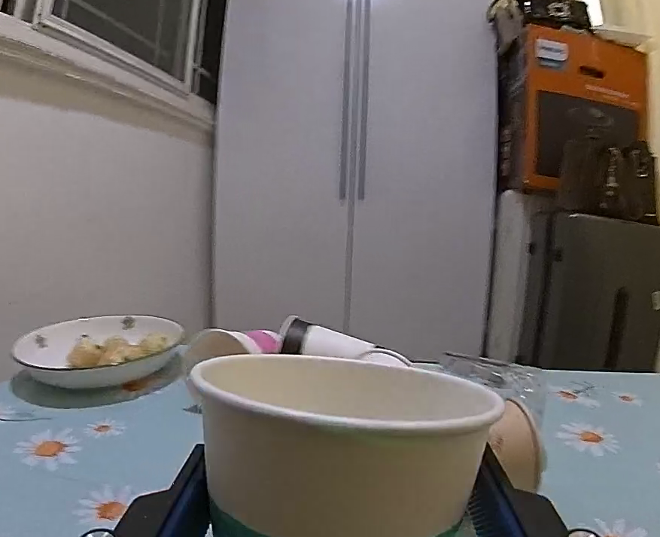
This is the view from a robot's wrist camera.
camera depth of the matt paper cup at (336,517) ... 7.2 centimetres.
more distant of pixel (521,232) / pixel (82,306) ... Pixel (521,232).
pixel (578,420) distance to camera ... 37.2 centimetres.
pixel (578,420) → the matt paper cup at (336,517) length ... 39.1 centimetres.
